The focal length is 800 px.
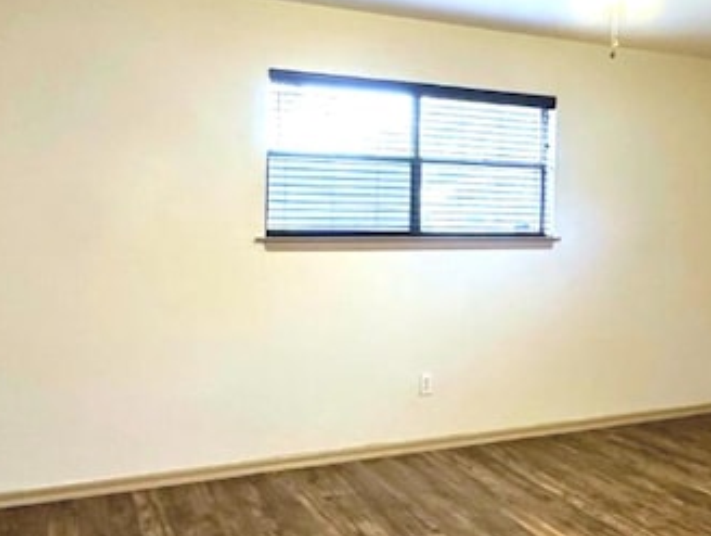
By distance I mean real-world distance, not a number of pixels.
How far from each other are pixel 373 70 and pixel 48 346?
216 cm

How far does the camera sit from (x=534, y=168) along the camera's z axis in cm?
494

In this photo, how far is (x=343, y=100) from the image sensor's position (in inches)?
173

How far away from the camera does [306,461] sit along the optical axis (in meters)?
4.44

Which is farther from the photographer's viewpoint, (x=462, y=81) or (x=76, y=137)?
(x=462, y=81)

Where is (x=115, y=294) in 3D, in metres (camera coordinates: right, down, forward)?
(-1.14, 0.11, 4.00)

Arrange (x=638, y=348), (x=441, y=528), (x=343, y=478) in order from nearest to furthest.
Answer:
(x=441, y=528) < (x=343, y=478) < (x=638, y=348)

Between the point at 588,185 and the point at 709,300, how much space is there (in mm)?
1329

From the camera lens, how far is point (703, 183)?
5.42 meters

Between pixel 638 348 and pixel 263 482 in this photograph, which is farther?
pixel 638 348

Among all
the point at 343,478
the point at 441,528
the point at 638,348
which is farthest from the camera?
the point at 638,348

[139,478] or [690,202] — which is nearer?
[139,478]

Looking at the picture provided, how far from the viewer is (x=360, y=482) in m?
4.18

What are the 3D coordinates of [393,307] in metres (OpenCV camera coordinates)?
(0.22, 0.21, 4.59)

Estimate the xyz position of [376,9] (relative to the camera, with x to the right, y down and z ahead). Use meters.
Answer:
(0.11, -1.42, 4.27)

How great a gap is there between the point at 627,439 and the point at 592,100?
6.99 feet

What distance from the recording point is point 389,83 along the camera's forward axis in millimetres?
4455

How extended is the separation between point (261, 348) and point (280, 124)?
1.18 meters

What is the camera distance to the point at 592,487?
161 inches

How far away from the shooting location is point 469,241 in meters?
4.74

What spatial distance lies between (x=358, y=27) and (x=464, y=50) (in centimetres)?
69

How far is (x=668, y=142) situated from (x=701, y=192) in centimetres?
46

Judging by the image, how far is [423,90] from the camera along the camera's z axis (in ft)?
14.9
